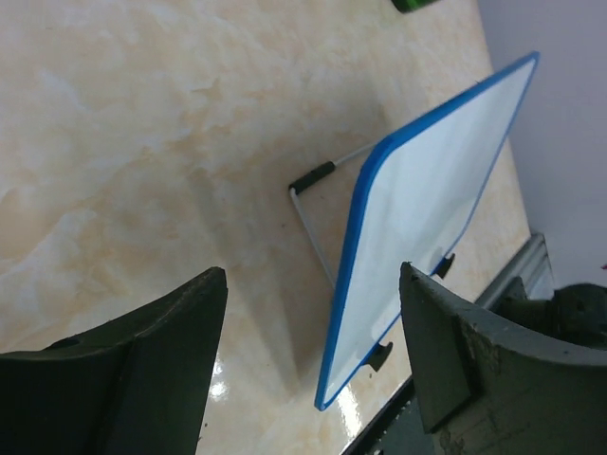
Quick one: depth of the spot at pixel [323, 199]? Answer in a sentence.
Answer:
From the look of it, the spot at pixel [323, 199] is 32.9 cm from the camera.
which is deeper the spot at pixel [393, 194] or the spot at pixel [586, 18]
Answer in a sentence.
Answer:
Of the spot at pixel [393, 194] and the spot at pixel [586, 18], the one sitting further away is the spot at pixel [586, 18].
In this picture, how far from the camera is the spot at pixel [127, 166]? Answer in a sentence.
Answer:
Measured from the camera, the spot at pixel [127, 166] is 21.6 cm away.
Tell me which of the spot at pixel [489, 424] and the spot at pixel [307, 315] is more distant from the lens. Answer in a sentence.
Answer:
Measured from the camera, the farther of the spot at pixel [489, 424] and the spot at pixel [307, 315] is the spot at pixel [307, 315].
What's the distance from my viewpoint to the spot at pixel [470, 436]? Answer in a sentence.
Answer:
In this image, the depth of the spot at pixel [470, 436] is roughly 8.0 cm.
